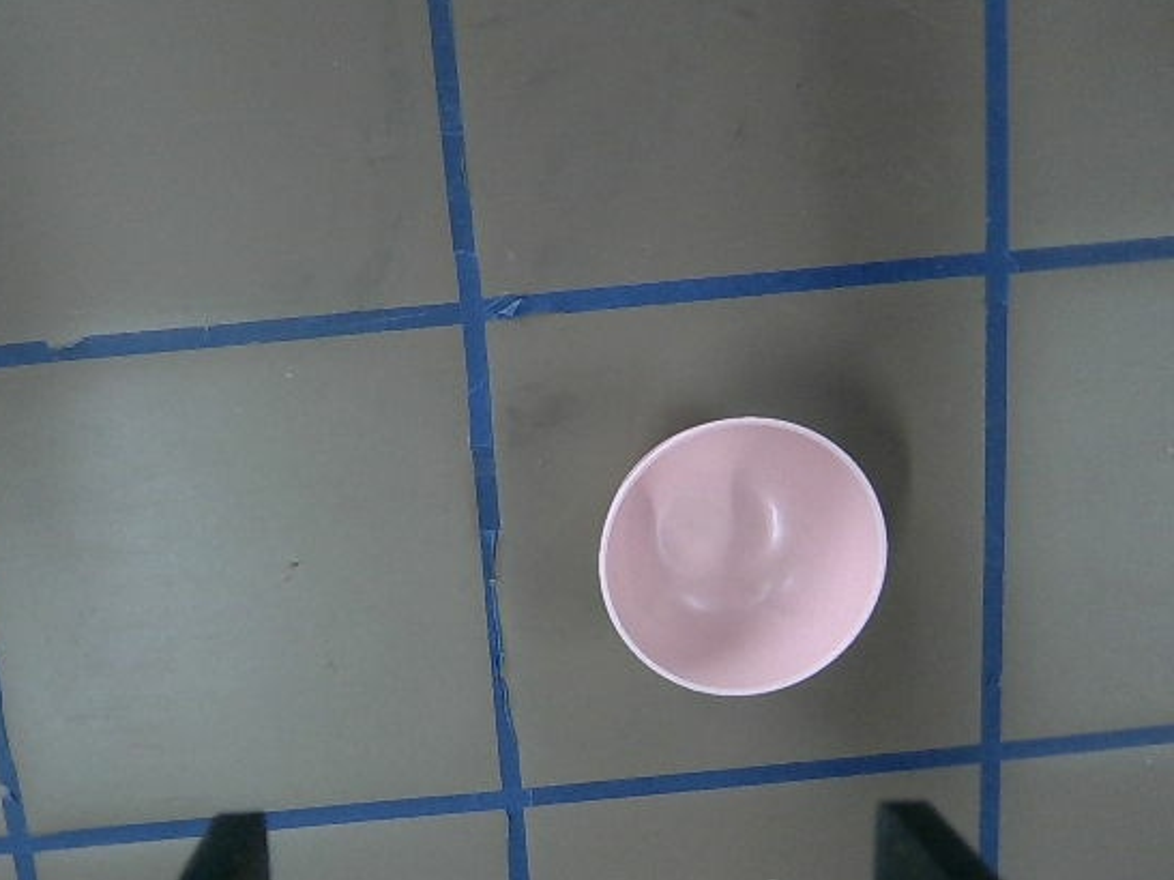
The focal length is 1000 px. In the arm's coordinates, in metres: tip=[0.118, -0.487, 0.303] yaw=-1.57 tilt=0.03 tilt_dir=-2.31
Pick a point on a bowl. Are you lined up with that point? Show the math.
Bowl: at (741, 559)
Where the gripper would land: (506, 512)
Error right in the picture: about 0.109 m
Error up in the picture: about -0.024 m
Picture right, in the arm's axes = (cos(yaw), sin(yaw)) = (cos(-1.57), sin(-1.57)) = (0.001, -1.000)
Picture up, in the arm's axes = (-sin(yaw), cos(yaw)) = (1.000, 0.001)
Move = error right * picture right + error up * picture up = 0.109 * (0.001, -1.000) + (-0.024) * (1.000, 0.001) = (-0.024, -0.109) m
New position = tip + move = (0.118, -0.487) + (-0.024, -0.109) = (0.094, -0.596) m
Distance to move = sqrt((-0.024)^2 + (-0.109)^2) = 0.112 m
Lined up (within 0.02 m)? 0.112 >= 0.02, so no
